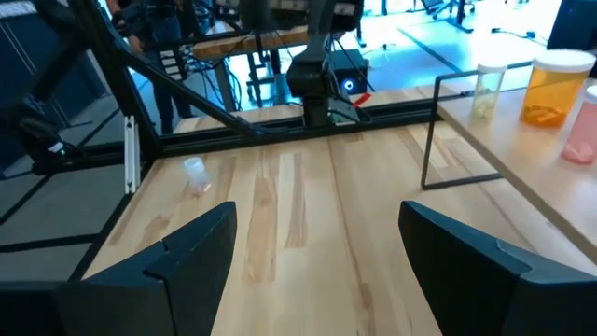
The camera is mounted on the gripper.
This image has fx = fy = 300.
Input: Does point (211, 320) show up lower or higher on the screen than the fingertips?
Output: Lower.
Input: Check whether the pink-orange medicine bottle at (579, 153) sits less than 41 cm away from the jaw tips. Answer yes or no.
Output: Yes.
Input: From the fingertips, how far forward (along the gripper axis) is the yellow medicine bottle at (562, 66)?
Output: 19 cm.
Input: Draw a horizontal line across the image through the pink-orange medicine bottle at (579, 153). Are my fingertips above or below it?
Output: Below.
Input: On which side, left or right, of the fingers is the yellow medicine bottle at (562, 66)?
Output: Right.
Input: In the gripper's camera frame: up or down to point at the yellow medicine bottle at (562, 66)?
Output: Up.
